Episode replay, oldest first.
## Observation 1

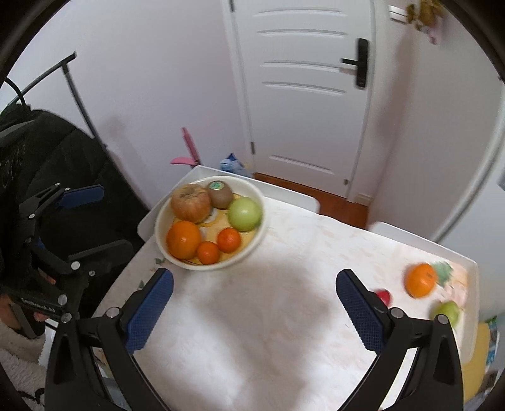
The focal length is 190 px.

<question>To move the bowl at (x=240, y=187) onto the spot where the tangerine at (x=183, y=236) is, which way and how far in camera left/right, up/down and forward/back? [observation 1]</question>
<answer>Left: 8.0 centimetres, down: 8.4 centimetres, back: 9.8 centimetres</answer>
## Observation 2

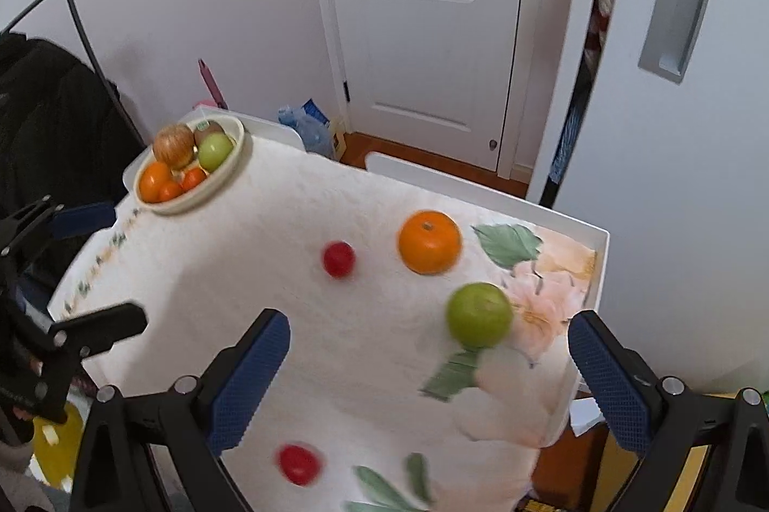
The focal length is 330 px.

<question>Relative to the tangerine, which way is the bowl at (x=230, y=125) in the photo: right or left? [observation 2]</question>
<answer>Left</answer>
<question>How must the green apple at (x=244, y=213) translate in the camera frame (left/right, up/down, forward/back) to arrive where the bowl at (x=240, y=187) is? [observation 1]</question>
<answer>Left: 1.1 centimetres, up: 5.0 centimetres, forward: 7.5 centimetres</answer>
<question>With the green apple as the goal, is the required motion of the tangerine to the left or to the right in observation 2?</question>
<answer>Left</answer>
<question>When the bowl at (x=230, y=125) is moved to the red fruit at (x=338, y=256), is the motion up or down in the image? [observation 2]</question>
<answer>Down</answer>
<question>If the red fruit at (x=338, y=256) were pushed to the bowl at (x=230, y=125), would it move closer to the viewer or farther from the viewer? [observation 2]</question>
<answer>Farther</answer>
